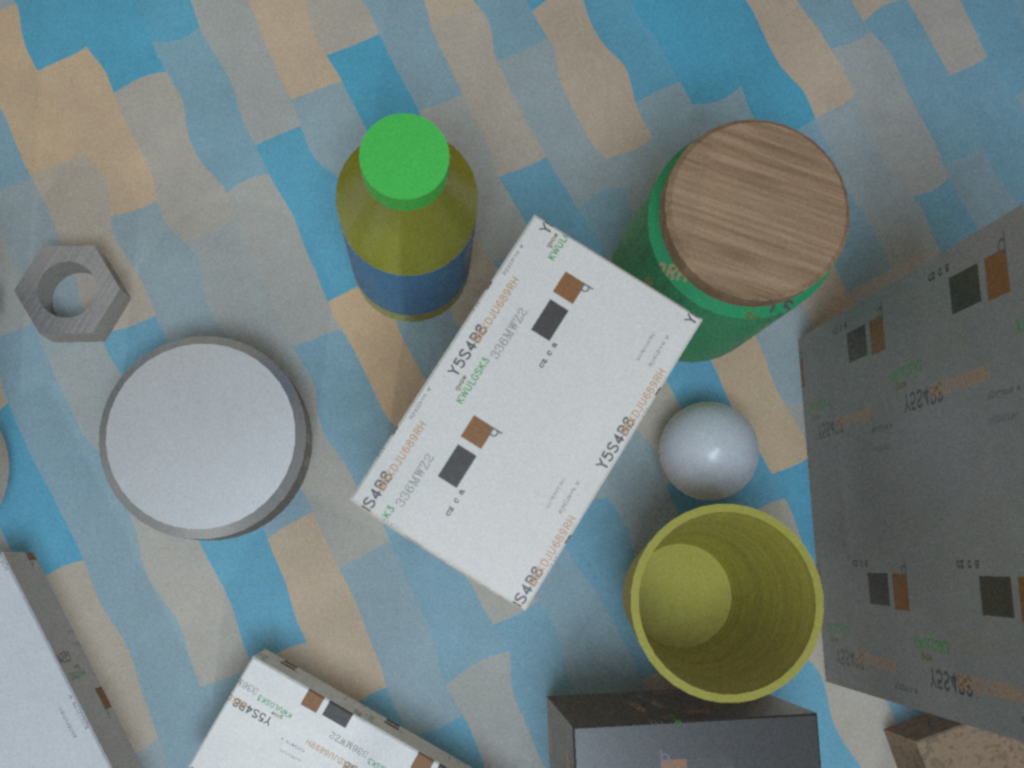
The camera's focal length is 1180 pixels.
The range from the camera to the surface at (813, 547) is 53.3 centimetres.
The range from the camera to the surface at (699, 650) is 51.0 centimetres.
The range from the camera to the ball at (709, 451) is 49.3 centimetres.
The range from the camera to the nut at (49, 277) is 51.5 centimetres.
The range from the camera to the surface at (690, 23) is 56.6 centimetres.
